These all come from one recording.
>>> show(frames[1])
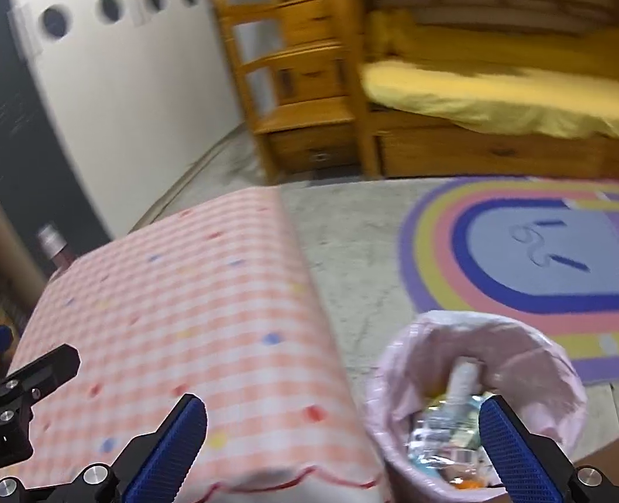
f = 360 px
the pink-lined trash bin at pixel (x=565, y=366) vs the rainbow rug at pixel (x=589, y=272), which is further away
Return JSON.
{"answer": "rainbow rug"}
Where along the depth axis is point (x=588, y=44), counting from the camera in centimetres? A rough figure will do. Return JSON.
{"answer_cm": 157}
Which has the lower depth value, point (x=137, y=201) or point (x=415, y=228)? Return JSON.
{"answer": "point (x=415, y=228)"}
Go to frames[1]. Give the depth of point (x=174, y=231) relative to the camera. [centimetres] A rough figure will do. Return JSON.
{"answer_cm": 54}
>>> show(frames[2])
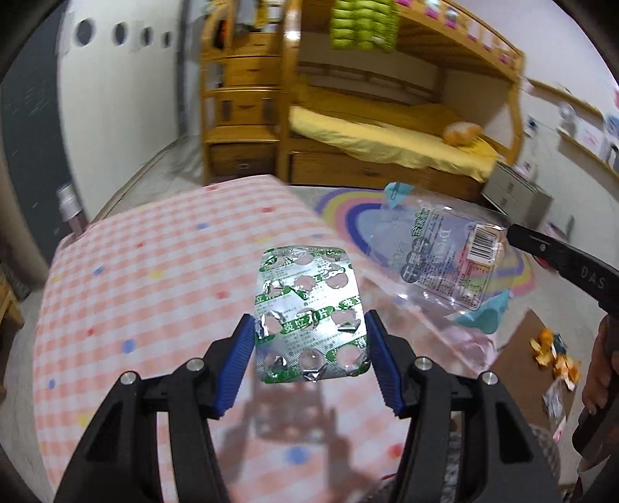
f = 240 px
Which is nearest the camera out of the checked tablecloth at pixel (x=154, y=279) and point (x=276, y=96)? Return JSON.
{"answer": "checked tablecloth at pixel (x=154, y=279)"}
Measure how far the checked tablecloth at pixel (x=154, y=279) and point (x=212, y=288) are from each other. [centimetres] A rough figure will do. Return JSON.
{"answer_cm": 7}
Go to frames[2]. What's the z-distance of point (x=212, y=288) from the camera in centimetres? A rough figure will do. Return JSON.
{"answer_cm": 23}
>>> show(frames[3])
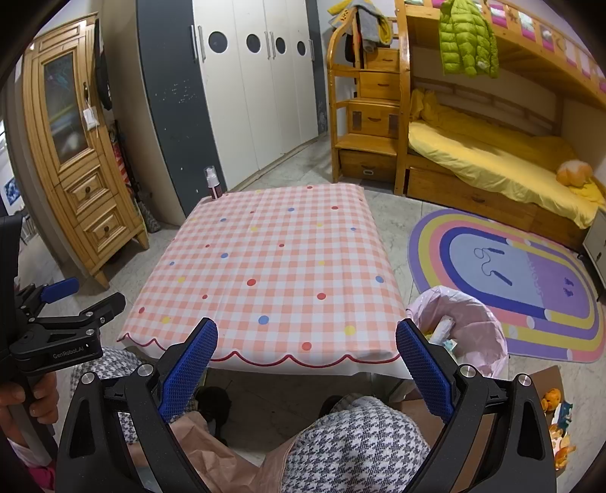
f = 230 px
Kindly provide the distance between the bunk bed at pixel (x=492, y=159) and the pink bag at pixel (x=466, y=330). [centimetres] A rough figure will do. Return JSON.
{"answer_cm": 119}
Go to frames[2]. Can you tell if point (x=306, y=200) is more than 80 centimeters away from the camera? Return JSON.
{"answer": true}
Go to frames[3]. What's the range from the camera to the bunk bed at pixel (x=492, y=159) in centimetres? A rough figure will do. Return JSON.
{"answer_cm": 100}
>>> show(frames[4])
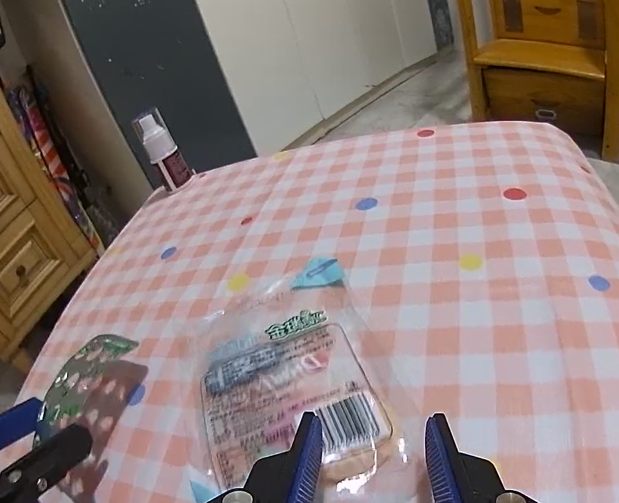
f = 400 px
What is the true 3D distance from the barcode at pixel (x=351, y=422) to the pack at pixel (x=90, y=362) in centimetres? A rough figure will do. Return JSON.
{"answer_cm": 16}
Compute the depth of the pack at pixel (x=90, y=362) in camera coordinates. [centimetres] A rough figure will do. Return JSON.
{"answer_cm": 20}
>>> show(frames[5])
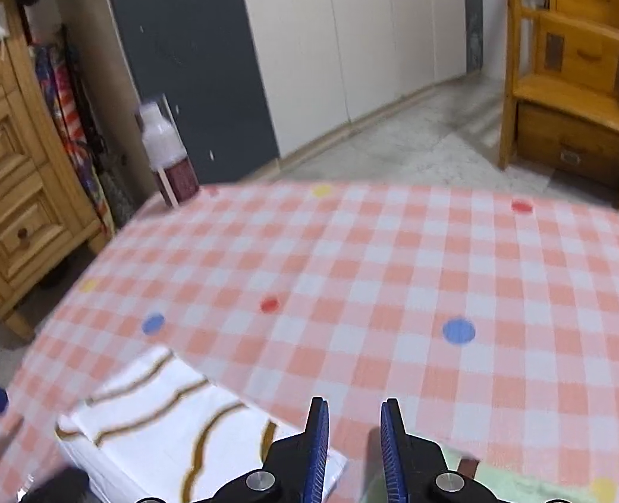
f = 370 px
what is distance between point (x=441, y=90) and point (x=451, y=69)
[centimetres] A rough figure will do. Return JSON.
{"answer_cm": 18}
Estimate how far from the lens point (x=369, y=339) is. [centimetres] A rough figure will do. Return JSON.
{"answer_cm": 16}
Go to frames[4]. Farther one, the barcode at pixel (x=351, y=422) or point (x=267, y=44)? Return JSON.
{"answer": "point (x=267, y=44)"}
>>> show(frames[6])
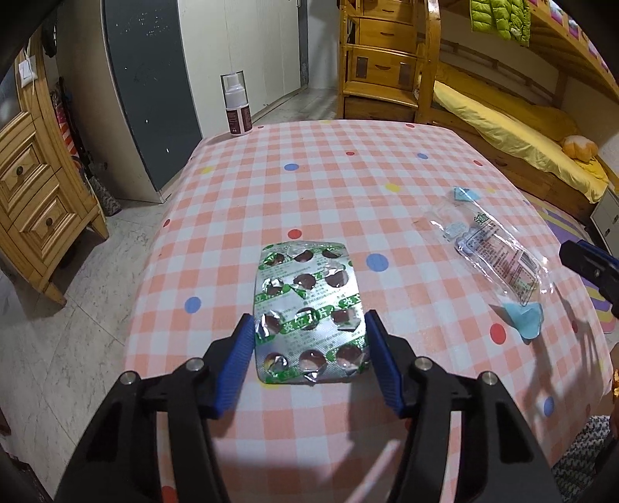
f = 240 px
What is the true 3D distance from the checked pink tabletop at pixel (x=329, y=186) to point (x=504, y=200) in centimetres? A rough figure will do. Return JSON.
{"answer_cm": 21}
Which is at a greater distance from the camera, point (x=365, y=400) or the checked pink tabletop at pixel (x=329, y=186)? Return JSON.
{"answer": "checked pink tabletop at pixel (x=329, y=186)"}
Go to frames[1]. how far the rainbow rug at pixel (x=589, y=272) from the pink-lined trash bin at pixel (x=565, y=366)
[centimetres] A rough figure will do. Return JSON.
{"answer_cm": 63}
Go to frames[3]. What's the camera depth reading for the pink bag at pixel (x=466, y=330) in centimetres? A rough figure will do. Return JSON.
{"answer_cm": 49}
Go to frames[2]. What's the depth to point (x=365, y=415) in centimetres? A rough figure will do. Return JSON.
{"answer_cm": 15}
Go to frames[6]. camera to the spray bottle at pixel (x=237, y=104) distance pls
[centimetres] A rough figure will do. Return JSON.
{"answer_cm": 26}
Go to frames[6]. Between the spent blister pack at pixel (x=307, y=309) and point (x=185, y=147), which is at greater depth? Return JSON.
{"answer": "point (x=185, y=147)"}
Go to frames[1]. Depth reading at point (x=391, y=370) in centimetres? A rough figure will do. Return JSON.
{"answer_cm": 42}
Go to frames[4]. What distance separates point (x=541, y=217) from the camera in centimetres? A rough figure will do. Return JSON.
{"answer_cm": 21}
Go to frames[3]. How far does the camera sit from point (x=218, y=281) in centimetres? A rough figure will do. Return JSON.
{"answer_cm": 38}
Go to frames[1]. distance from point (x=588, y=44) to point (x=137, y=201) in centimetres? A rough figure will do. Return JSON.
{"answer_cm": 287}
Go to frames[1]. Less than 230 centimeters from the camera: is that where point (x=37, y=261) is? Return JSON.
{"answer": true}
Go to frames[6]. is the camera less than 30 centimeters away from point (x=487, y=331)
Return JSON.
{"answer": true}
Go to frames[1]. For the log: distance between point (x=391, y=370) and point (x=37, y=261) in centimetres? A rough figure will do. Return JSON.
{"answer_cm": 128}
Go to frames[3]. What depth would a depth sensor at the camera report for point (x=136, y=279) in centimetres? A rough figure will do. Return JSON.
{"answer_cm": 103}
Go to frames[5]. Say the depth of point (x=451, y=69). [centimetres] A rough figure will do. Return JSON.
{"answer_cm": 183}
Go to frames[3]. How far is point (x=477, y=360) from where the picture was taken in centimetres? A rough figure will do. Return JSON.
{"answer_cm": 43}
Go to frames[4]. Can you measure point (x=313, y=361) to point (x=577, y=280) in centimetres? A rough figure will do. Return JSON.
{"answer_cm": 14}
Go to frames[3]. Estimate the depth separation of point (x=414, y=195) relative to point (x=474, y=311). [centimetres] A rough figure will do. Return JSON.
{"answer_cm": 87}
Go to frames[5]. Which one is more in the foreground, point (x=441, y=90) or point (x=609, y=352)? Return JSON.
{"answer": "point (x=609, y=352)"}
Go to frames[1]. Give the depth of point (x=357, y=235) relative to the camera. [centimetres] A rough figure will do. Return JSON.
{"answer_cm": 116}
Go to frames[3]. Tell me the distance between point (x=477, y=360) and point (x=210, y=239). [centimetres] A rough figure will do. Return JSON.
{"answer_cm": 70}
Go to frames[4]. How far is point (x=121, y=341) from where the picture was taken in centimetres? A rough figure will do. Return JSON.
{"answer_cm": 23}
